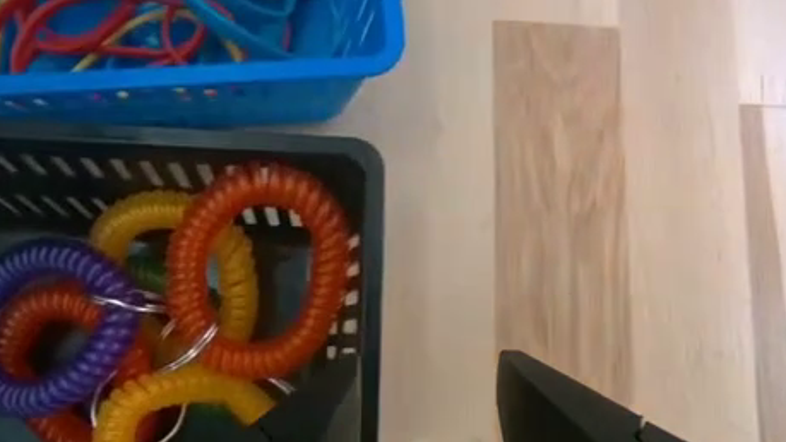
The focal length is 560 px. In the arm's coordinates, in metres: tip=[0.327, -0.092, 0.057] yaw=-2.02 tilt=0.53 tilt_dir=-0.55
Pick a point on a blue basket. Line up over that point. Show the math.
Blue basket: pixel (117, 43)
Where the gripper would land: (405, 376)
Gap right in the picture ≈ -0.091 m
Gap up in the picture ≈ 0.104 m
Picture right, in the arm's axes = (cos(yaw), sin(yaw)) = (cos(-2.02), sin(-2.02)) = (-0.434, -0.901)
Picture up, in the arm's axes = (-sin(yaw), cos(yaw)) = (0.901, -0.434)
Move = gap right * picture right + gap up * picture up = -0.091 * (-0.434, -0.901) + 0.104 * (0.901, -0.434) = (0.133, 0.037) m
Goal = tip + move = (0.327, -0.092) + (0.133, 0.037) = (0.460, -0.055) m
Distance to move = sqrt(0.133^2 + 0.037^2) = 0.138 m
Lined up to begin with (within 0.02 m)? 0.138 >= 0.02, so no
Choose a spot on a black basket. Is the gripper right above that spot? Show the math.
Black basket: pixel (110, 333)
Where the gripper would land: (405, 376)
Gap right in the picture ≈ -0.077 m
Gap up in the picture ≈ 0.011 m
Picture right, in the arm's axes = (cos(yaw), sin(yaw)) = (cos(-2.02), sin(-2.02)) = (-0.434, -0.901)
Picture up, in the arm's axes = (-sin(yaw), cos(yaw)) = (0.901, -0.434)
Move = gap right * picture right + gap up * picture up = -0.077 * (-0.434, -0.901) + 0.011 * (0.901, -0.434) = (0.043, 0.065) m
Goal = tip + move = (0.327, -0.092) + (0.043, 0.065) = (0.370, -0.027) m
Distance to move = sqrt(0.043^2 + 0.065^2) = 0.078 m
Lined up (within 0.02 m)? 0.078 >= 0.02, so no
